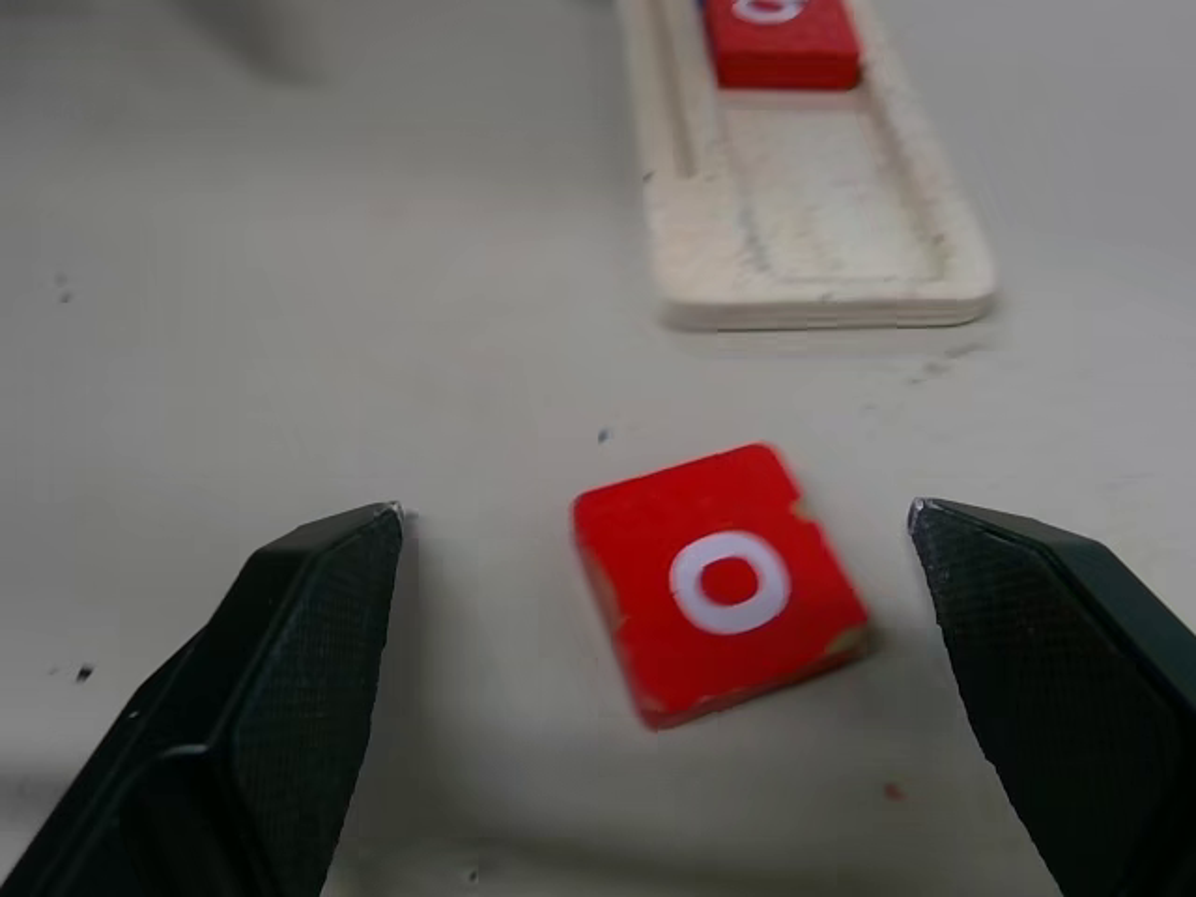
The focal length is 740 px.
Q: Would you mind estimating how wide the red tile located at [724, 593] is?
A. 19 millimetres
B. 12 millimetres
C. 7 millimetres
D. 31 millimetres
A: D
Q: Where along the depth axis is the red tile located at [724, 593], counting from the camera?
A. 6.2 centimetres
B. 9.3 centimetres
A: B
